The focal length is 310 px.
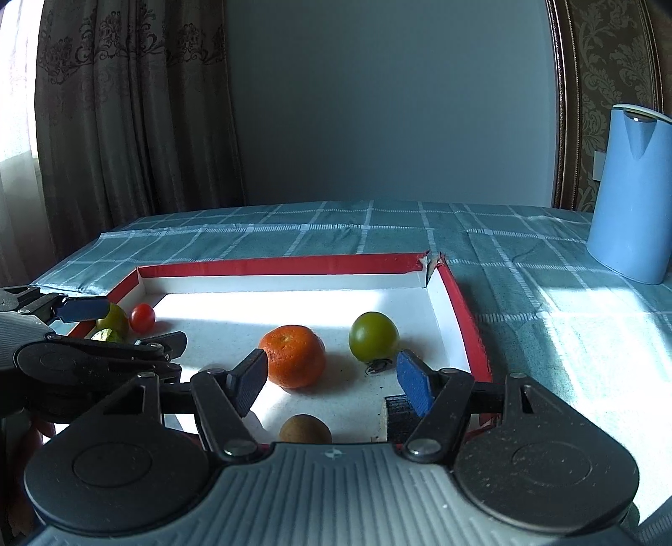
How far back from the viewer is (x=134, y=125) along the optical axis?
30.69 inches

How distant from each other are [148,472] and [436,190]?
3.605ft

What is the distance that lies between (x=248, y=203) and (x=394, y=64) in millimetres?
852

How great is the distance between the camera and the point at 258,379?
0.375ft

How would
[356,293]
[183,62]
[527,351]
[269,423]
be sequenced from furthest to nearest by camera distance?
[183,62], [356,293], [527,351], [269,423]

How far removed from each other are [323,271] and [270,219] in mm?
271

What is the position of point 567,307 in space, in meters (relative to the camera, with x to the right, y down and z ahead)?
(0.225, 0.026, 0.240)

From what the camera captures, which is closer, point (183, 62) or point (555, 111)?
point (555, 111)

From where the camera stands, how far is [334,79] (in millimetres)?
963

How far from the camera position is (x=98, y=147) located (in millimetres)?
692

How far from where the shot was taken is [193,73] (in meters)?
0.943

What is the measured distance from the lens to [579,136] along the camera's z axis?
0.617 m

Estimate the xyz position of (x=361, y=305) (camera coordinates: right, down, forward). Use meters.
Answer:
(0.025, 0.023, 0.274)

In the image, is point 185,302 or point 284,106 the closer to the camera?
point 185,302

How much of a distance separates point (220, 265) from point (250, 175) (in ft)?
3.633

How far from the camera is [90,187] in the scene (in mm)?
722

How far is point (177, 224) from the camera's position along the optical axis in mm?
571

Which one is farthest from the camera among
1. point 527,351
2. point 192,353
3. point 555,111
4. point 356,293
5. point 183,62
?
point 183,62

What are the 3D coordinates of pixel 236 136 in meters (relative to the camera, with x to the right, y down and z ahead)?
(-0.412, -0.618, 1.215)

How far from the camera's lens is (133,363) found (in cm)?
13.3

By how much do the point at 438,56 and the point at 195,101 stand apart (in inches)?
35.51

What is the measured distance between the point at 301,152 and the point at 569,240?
100.7cm

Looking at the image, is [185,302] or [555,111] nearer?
[185,302]
